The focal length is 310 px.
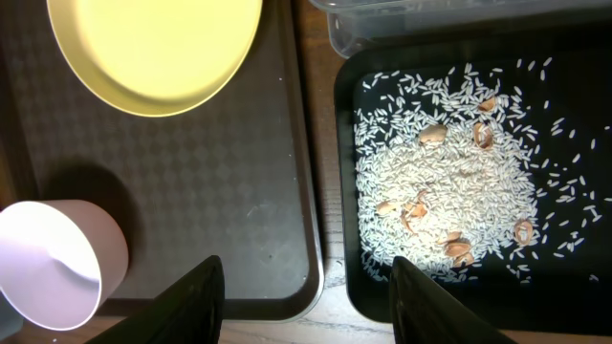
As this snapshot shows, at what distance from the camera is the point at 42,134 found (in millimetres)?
299

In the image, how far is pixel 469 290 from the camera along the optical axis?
23.9cm

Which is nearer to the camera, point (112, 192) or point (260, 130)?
point (260, 130)

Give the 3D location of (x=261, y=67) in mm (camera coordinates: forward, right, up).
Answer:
(243, -33, 81)

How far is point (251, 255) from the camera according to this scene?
273mm

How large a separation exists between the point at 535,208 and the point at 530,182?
20 millimetres

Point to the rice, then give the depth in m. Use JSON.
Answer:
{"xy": [449, 182], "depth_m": 0.225}

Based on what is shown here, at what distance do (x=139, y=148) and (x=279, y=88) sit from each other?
0.142m

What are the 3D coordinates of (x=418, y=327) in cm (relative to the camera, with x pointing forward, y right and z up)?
(7.1, 2.6, -3.6)

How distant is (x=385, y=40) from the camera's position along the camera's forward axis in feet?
0.710

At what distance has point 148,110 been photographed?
0.842 feet

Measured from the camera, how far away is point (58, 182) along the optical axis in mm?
305

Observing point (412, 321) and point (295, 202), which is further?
point (295, 202)

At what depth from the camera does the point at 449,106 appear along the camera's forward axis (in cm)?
22.1

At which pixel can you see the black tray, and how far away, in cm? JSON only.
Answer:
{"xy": [583, 286], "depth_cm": 22.2}

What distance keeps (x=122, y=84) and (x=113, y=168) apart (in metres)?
0.079

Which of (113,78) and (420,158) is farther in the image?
(113,78)

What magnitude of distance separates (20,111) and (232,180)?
228 millimetres

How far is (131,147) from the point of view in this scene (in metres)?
0.280
